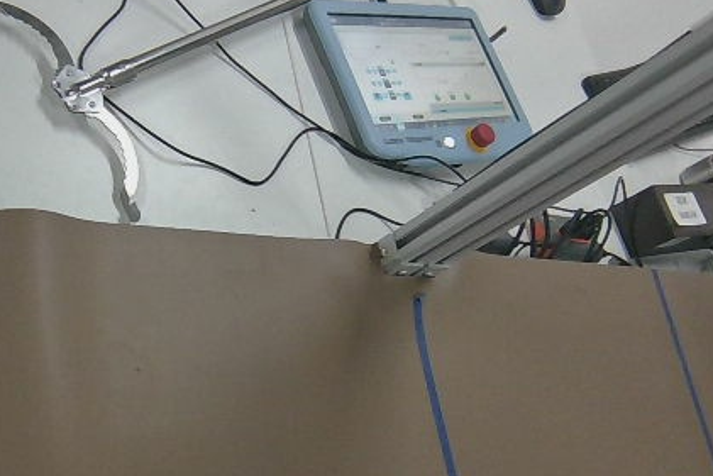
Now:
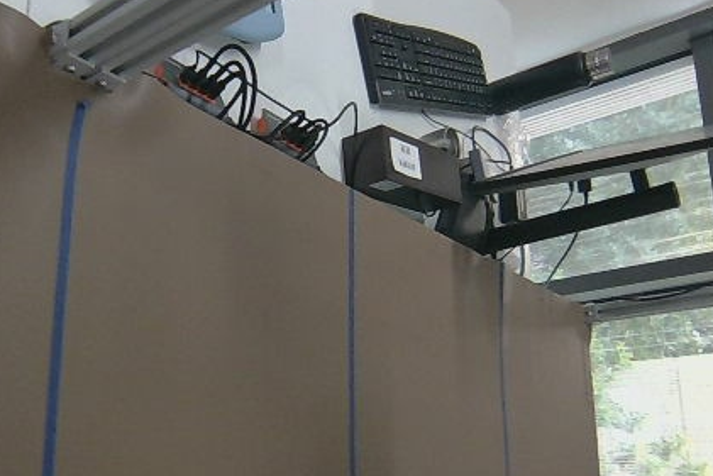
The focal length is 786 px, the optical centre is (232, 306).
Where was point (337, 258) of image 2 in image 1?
[664, 345]
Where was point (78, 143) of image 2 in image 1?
[423, 332]
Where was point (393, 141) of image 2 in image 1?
[668, 197]
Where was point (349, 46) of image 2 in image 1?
hidden
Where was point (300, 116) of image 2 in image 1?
[579, 212]
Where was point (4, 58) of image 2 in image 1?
[349, 283]
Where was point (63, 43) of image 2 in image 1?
[393, 255]
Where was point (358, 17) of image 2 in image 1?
[587, 82]
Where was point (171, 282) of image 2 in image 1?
[534, 429]
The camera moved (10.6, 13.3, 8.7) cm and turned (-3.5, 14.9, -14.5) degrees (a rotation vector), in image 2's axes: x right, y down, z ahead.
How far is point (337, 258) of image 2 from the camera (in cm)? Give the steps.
Same point in image 1: (664, 345)
Lens distortion: small
Without the rotation = (664, 345) rotated by (3.5, -14.9, 14.5) degrees = (412, 368)
Shift in y = 368 - 258 = 110 px
Pixels from centre = 368 - 306 = 62 px
Depth = (focal length * move down - pixels from centre * move ahead) / shift = (786 * 13.3 - 62 * 8.7) / 110 = (10453.8 - 539.4) / 110 = 9914.4 / 110 = 90.1 cm
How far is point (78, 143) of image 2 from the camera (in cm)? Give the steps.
Same point in image 1: (423, 332)
Lens distortion: small
Without the rotation = (423, 332) rotated by (3.5, -14.9, 14.5) degrees = (211, 304)
Shift in y = 304 - 143 = 161 px
Pixels from centre = 304 - 306 = -2 px
Depth = (focal length * move down - pixels from centre * move ahead) / shift = (786 * 13.3 - (-2) * 8.7) / 161 = (10453.8 - (-17.4)) / 161 = 10471.2 / 161 = 65.0 cm
